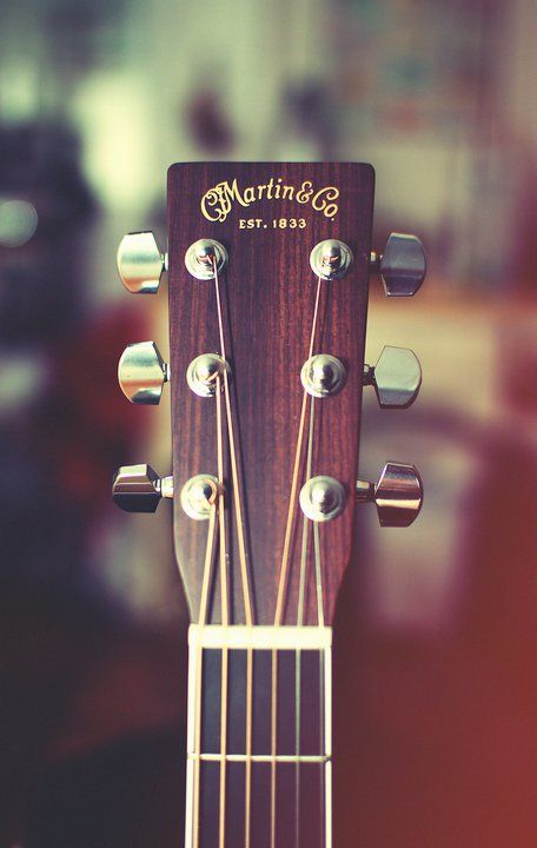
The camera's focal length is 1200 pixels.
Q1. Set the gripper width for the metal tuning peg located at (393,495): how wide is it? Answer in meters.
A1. About 0.021 meters.

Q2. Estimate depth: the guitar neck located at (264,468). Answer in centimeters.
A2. About 38.7 centimeters from the camera.

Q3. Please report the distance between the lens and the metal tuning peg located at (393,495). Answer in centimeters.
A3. Around 39.3 centimeters.

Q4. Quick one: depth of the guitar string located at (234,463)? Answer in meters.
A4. Roughly 0.387 meters from the viewpoint.

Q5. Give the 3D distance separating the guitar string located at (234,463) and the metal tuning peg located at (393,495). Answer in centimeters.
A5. Best guess: 5.3 centimeters.

